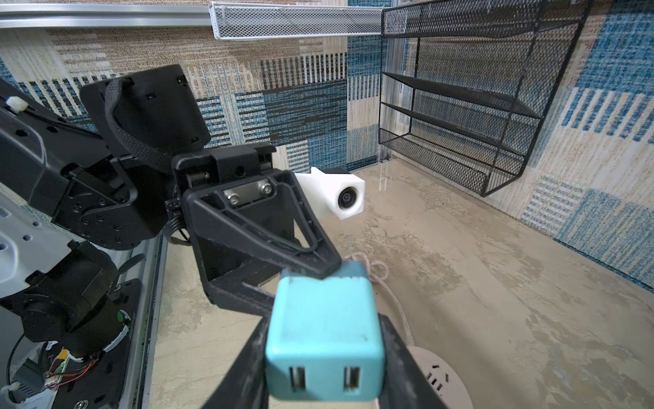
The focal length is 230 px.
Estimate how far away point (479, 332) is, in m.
0.322
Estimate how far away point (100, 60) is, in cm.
43.5
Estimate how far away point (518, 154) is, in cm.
46.8
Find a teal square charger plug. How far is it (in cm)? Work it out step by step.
Pixel: (325, 357)
Edge pixels: (268, 331), (380, 331)
Size in the image = 380 - 268 = 112 px
Real size ≈ 3.8 cm
Depth = focal length × real size / size in the image = 230 × 3.8 / 112 = 7.8 cm
